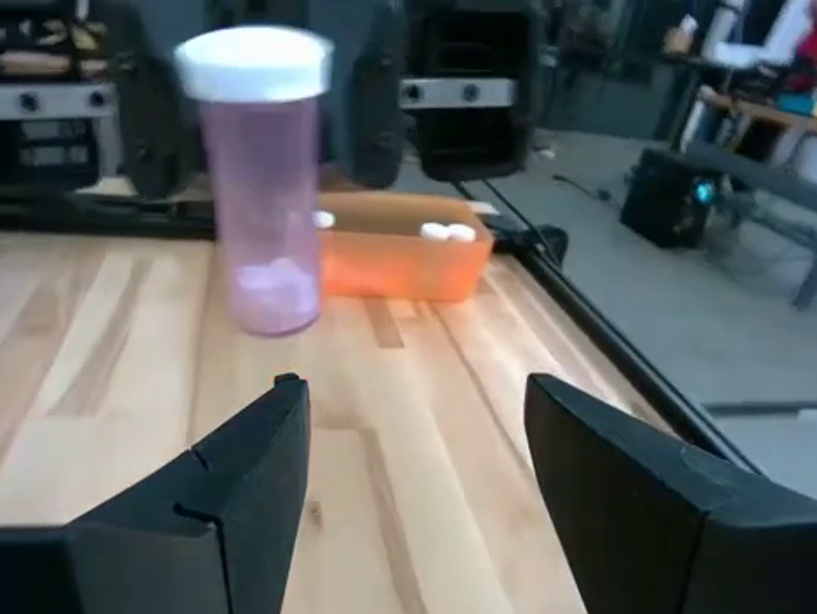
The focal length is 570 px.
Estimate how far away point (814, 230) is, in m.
2.969
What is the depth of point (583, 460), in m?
0.083
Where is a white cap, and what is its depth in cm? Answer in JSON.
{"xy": [247, 63], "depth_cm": 9.4}
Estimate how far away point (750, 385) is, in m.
2.067
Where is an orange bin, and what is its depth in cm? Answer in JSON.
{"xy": [383, 263], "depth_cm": 51.7}
